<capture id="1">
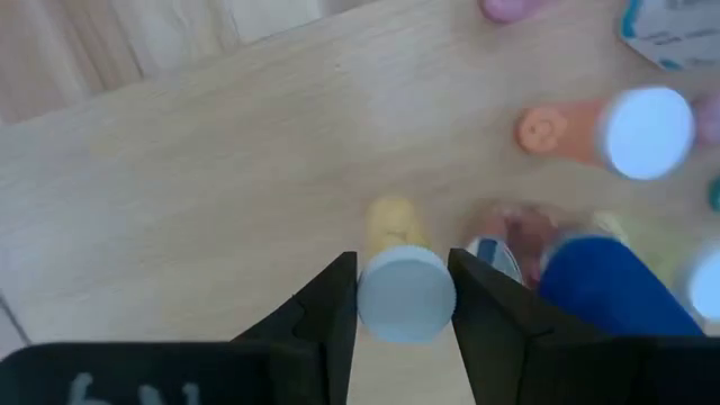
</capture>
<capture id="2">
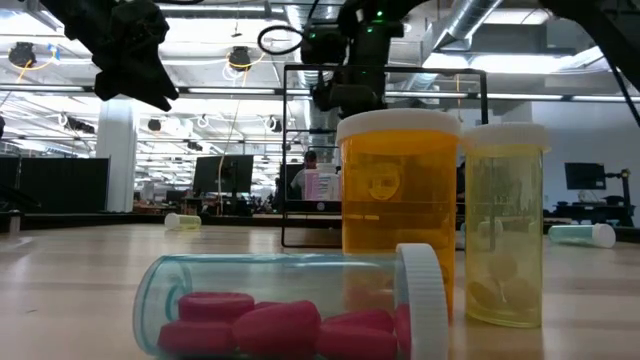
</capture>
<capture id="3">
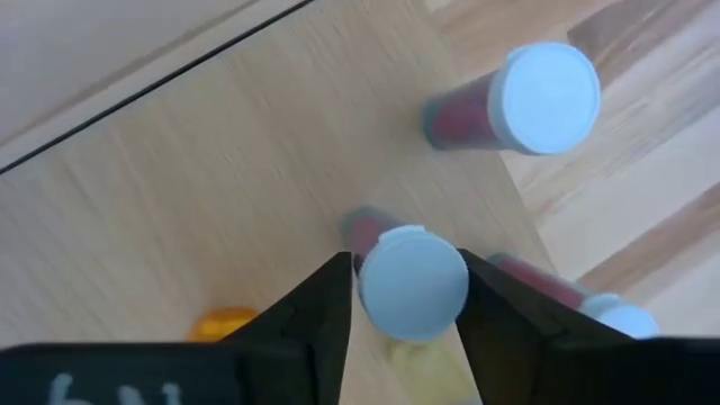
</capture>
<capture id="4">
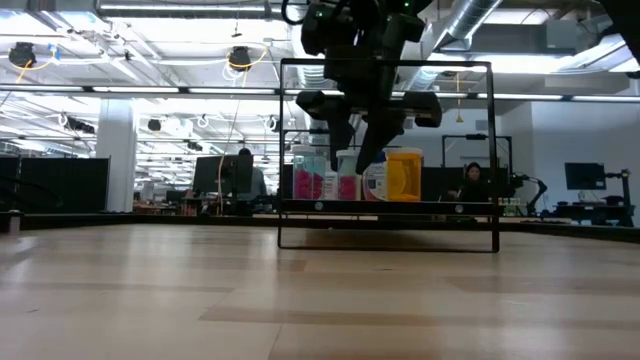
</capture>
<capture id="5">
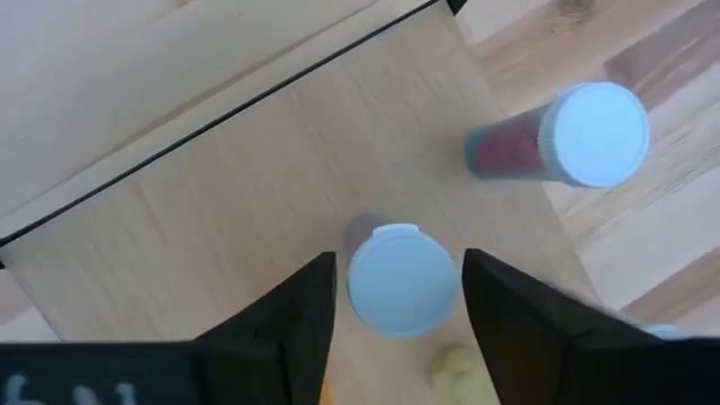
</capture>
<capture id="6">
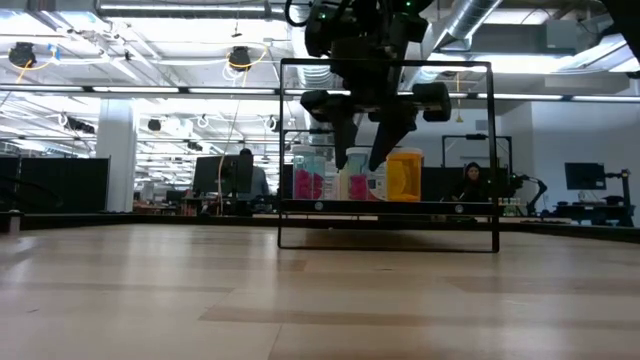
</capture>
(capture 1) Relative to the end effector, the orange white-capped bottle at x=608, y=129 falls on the right.
